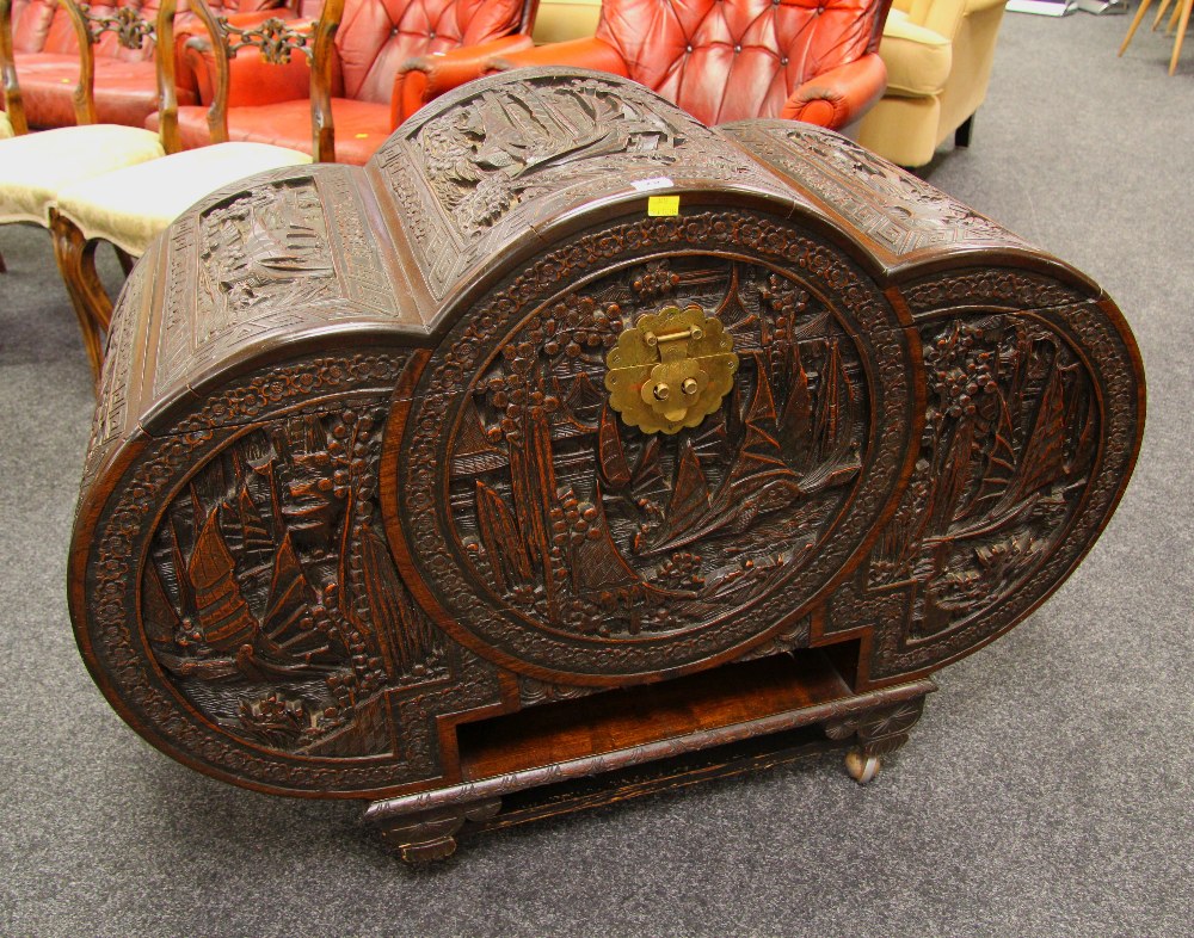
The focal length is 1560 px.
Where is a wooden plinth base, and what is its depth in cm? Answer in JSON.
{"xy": [647, 747], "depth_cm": 165.7}
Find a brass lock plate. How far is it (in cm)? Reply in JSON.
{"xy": [670, 370], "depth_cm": 144.7}
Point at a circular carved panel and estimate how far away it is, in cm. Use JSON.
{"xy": [626, 495], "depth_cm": 151.9}
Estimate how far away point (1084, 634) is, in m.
1.96
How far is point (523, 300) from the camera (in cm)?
138.5
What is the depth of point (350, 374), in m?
1.38
